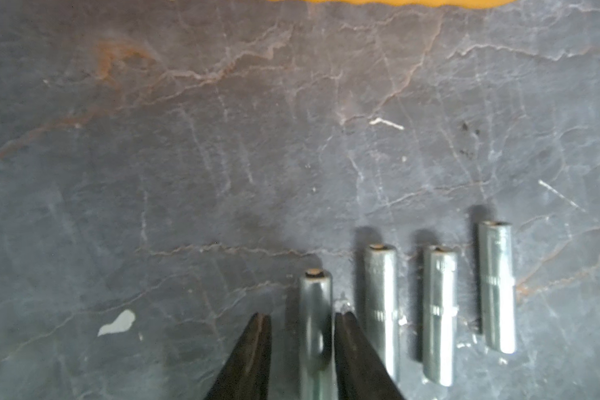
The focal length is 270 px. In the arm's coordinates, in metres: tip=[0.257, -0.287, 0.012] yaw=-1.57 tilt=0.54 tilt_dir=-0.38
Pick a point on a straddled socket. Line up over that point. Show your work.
Straddled socket: at (315, 303)
Going straight down, the gripper lands at: (301, 323)
Gap right in the picture ≈ 0.004 m
Gap up in the picture ≈ 0.007 m
Picture right, in the arm's axes = (cos(yaw), sin(yaw)) = (cos(-1.57), sin(-1.57)) = (0.001, -1.000)
Picture up, in the arm's axes = (-sin(yaw), cos(yaw)) = (1.000, 0.001)
Move = gap right × picture right + gap up × picture up = 0.004 × (0.001, -1.000) + 0.007 × (1.000, 0.001) = (0.007, -0.004) m
New position = tip + move = (0.257, -0.287) + (0.007, -0.004) = (0.264, -0.291) m
Distance to move = √(0.007² + (-0.004)²) = 0.008 m
Lined up to begin with (within 0.02 m)? 0.008 < 0.02, so yes
